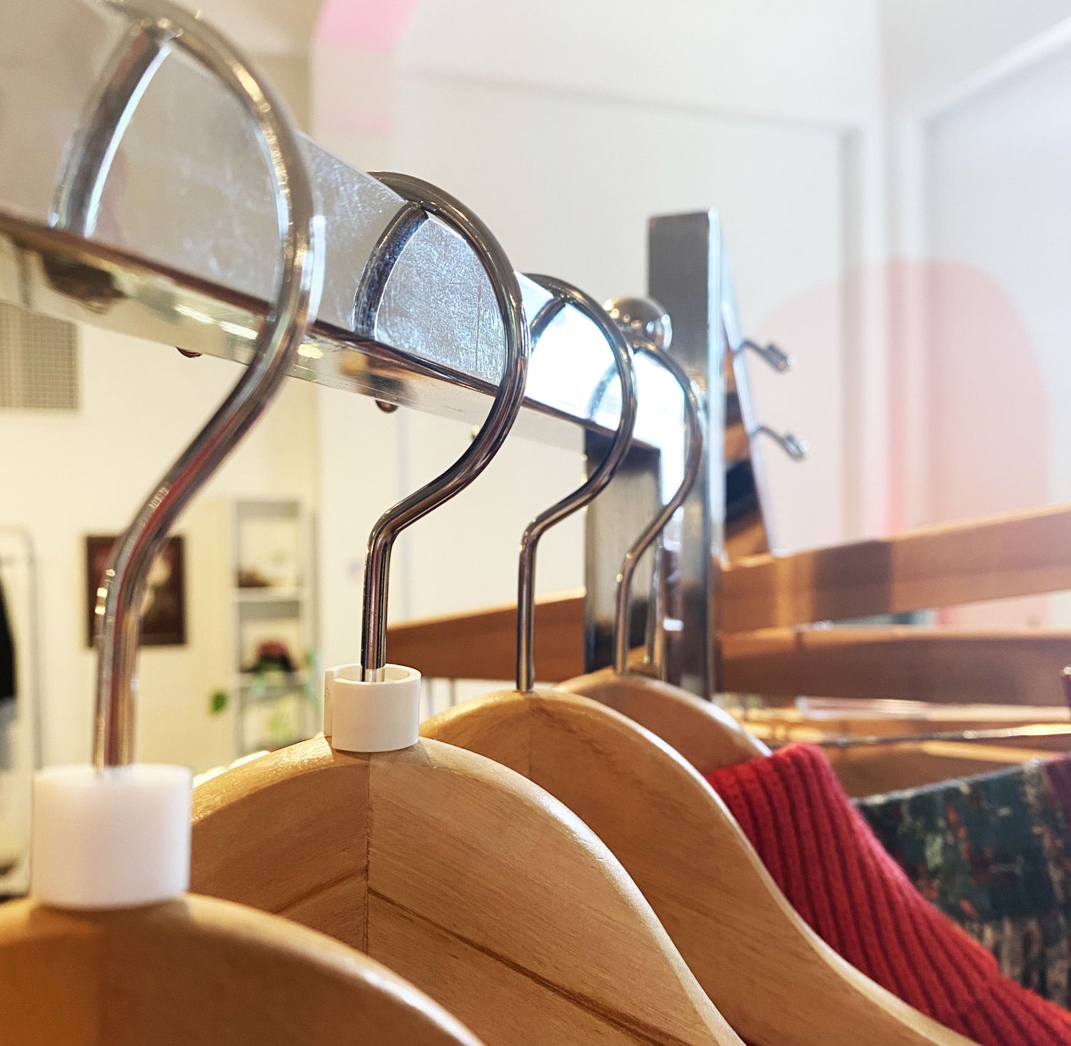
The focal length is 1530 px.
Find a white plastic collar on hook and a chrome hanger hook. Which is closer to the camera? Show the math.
White plastic collar on hook: pixel (109, 836), depth ≈ 18.5 cm
Chrome hanger hook: pixel (486, 430), depth ≈ 24.7 cm
Compare the depths: 18.5 < 24.7
Closer to the camera: white plastic collar on hook
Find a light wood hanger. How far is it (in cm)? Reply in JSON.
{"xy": [450, 844], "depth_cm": 23.5}
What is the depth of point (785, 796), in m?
0.337
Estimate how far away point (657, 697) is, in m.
0.343
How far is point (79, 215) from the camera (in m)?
0.183
